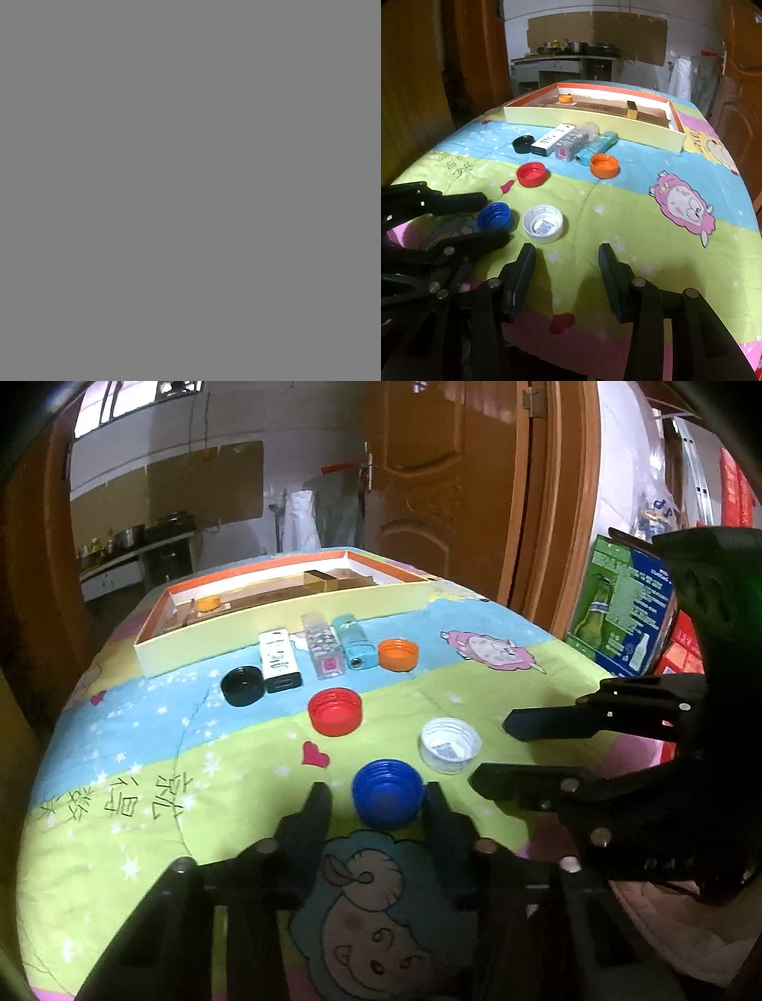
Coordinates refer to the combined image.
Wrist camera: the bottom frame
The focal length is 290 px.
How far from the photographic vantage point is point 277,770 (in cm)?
13.7

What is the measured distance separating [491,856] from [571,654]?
28.3 cm

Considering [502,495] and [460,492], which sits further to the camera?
[460,492]

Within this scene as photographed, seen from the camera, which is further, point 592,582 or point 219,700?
point 592,582

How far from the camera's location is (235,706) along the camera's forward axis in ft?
0.57

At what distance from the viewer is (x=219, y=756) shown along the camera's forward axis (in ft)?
0.46

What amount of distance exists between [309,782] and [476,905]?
0.09 metres

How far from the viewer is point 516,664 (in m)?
0.23

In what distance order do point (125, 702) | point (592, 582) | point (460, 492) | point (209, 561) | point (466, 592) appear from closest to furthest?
point (125, 702), point (466, 592), point (592, 582), point (460, 492), point (209, 561)

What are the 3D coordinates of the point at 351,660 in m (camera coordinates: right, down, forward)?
(-0.018, -0.038, 0.203)

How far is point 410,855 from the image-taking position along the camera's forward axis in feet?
0.35

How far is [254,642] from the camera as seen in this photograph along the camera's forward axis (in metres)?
0.23

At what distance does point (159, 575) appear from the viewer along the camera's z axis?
4.104 feet

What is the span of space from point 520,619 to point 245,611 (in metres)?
0.31

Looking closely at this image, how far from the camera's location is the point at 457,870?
7.3cm

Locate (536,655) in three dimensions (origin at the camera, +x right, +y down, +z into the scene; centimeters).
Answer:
(15.3, -5.6, 24.7)

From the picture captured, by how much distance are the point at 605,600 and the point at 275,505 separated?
220.1cm
